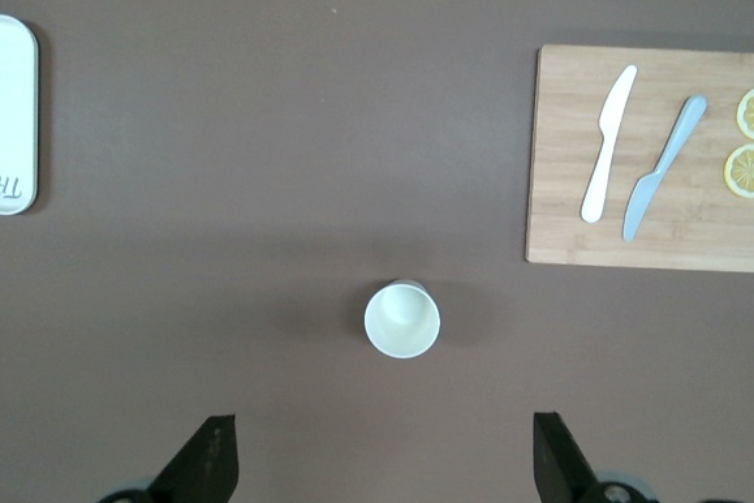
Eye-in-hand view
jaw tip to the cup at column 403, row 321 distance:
38.5 cm.
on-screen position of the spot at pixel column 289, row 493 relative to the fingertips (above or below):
Below.
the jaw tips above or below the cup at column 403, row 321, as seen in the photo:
Below.
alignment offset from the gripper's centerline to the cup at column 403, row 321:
Left by 0.2 cm, down by 7.5 cm.
